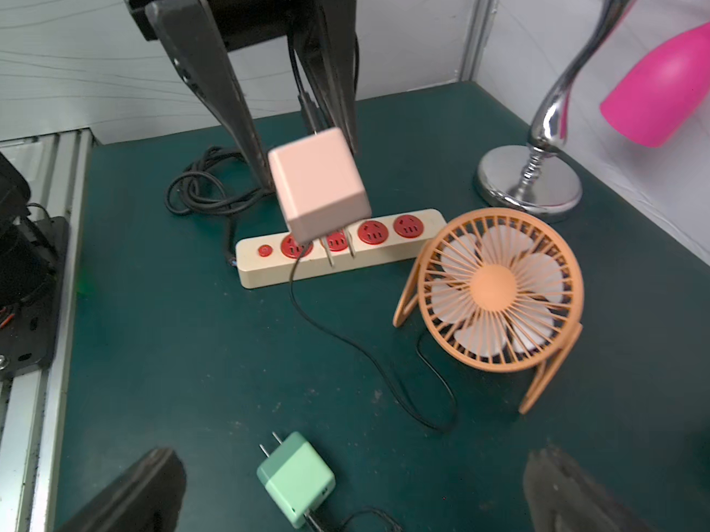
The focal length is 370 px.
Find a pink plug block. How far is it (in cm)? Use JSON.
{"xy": [320, 187], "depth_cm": 15.5}
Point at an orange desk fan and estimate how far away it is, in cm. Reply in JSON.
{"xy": [494, 285], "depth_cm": 32.6}
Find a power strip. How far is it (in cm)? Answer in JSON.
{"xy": [385, 239], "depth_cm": 43.5}
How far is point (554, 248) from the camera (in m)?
0.328
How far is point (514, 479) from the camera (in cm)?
31.0
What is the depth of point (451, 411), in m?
0.345
